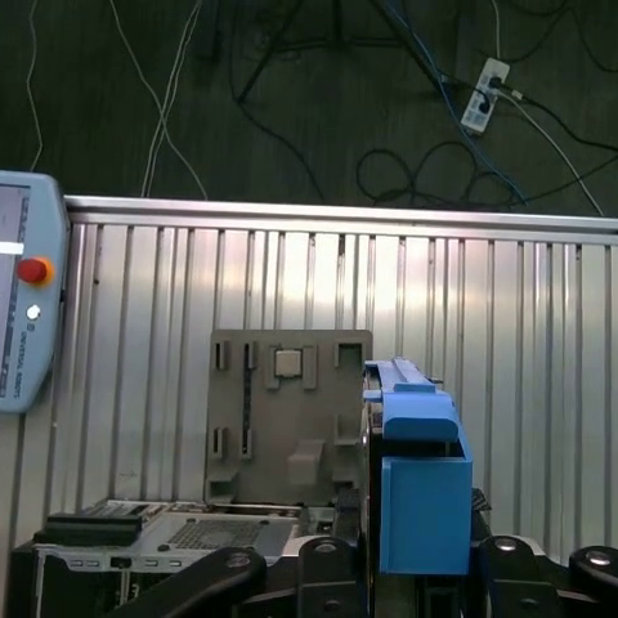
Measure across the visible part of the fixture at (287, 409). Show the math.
Physical size ≈ 21.9 cm
Opposite edges: (282, 503), (292, 330)
Size in the image = √((292 - 282)² + (503 - 330)²) = 173 px
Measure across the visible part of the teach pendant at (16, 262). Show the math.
Physical size ≈ 29.8 cm
Opposite edges: (16, 173), (16, 412)
Size in the image = 412 - 173 = 239 px
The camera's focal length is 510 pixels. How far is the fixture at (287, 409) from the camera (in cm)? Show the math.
Distance from the camera = focal length · physical size / size in the image = 510 · 21.9 / 173 = 64.6 cm
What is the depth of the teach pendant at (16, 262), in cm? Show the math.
Distance from the camera = focal length · physical size / size in the image = 510 · 29.8 / 239 = 63.6 cm
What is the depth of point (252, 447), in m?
0.641
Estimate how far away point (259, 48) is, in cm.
156.7
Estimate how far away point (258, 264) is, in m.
0.674
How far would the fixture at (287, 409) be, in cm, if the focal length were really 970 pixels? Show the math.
Distance from the camera = focal length · physical size / size in the image = 970 · 21.9 / 173 = 122.8 cm
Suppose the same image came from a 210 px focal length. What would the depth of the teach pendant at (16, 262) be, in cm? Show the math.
Distance from the camera = focal length · physical size / size in the image = 210 · 29.8 / 239 = 26.2 cm
